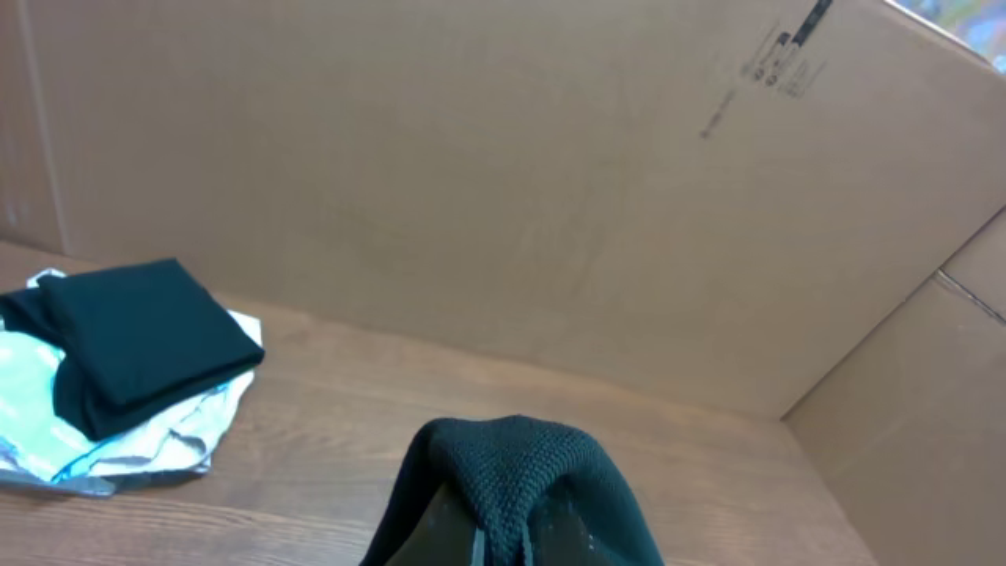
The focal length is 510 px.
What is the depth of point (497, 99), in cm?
69.2
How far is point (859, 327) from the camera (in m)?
1.050
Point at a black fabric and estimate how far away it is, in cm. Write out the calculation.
Pixel: (154, 345)
Endpoints: (101, 272), (167, 406)
Span in pixels = √((167 - 101)² + (406 - 272)²) = 149 px
True span ≈ 18.3 cm
Depth = focal length × true span / span in pixels = 510 × 18.3 / 149 = 62.6 cm
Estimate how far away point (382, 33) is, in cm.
62.8
